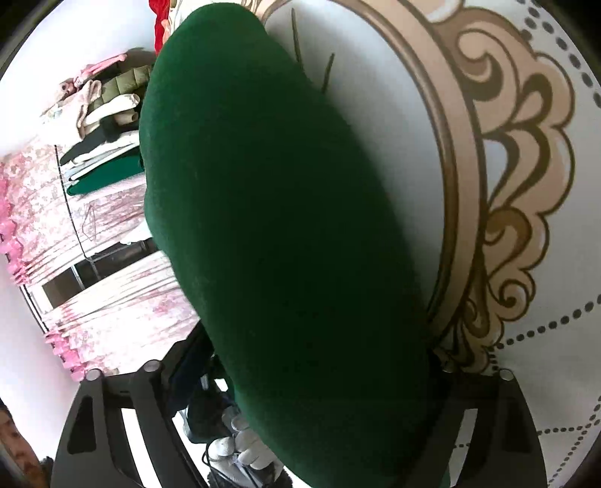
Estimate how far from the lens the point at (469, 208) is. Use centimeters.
5.1
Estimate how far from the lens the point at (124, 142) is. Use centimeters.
102.3
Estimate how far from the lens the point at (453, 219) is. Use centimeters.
5.8
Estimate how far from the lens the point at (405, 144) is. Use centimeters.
6.0
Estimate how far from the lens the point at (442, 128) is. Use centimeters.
4.7
